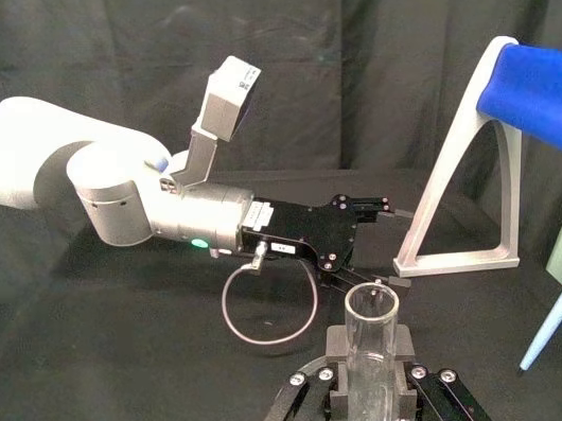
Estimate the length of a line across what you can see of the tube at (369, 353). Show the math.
Real size ≈ 1.5 cm
Endpoints: (348, 353), (394, 353)
Size in pixels = 394 − 348 = 46 px
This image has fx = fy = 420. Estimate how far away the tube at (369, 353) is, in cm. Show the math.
Depth = focal length × real size / size in pixels = 420 × 1.5 / 46 = 13.7 cm
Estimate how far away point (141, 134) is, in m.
0.399
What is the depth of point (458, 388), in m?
0.127
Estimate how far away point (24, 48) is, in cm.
67.3
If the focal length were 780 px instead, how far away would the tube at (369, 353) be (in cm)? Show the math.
Depth = focal length × real size / size in pixels = 780 × 1.5 / 46 = 25.4 cm
